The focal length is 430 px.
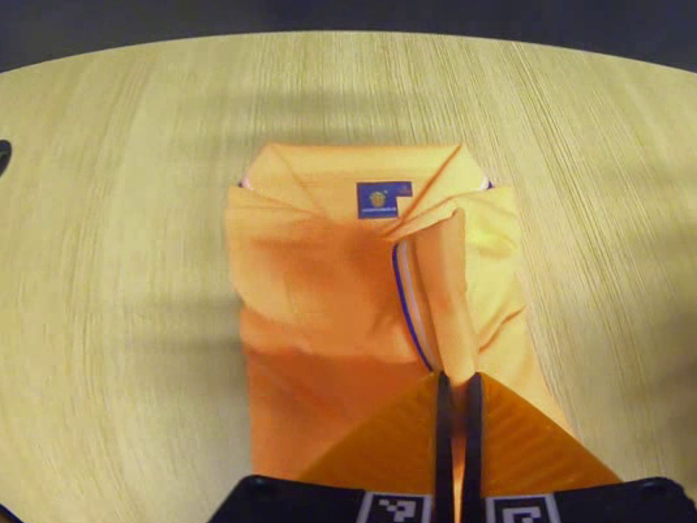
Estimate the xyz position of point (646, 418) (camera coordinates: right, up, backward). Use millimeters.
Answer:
(212, -148, -238)

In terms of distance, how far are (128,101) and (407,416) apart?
400 millimetres

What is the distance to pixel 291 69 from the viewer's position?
1.198 ft

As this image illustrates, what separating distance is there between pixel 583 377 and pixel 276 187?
27.3cm

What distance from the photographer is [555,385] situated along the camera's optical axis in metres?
0.256

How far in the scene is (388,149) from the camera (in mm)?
321

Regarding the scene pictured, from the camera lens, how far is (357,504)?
74mm

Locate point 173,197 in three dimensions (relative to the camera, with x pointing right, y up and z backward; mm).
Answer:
(-141, 51, -309)

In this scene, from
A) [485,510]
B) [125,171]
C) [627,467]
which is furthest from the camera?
[125,171]

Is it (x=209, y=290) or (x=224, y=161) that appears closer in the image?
(x=209, y=290)

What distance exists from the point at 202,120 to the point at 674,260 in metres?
0.444

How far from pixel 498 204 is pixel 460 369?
19.0cm

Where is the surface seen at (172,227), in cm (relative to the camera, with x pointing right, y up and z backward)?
(-13.6, 2.4, -29.9)

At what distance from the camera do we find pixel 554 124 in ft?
1.152

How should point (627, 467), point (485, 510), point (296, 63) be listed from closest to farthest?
point (485, 510)
point (627, 467)
point (296, 63)

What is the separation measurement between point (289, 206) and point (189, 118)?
5.92 inches

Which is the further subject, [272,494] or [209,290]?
[209,290]

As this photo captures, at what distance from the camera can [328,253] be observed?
0.278m

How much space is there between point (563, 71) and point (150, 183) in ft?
1.467

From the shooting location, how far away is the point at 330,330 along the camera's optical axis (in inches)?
10.23

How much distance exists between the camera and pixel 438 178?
0.305m

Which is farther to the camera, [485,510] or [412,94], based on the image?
[412,94]

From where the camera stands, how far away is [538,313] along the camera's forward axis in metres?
0.281
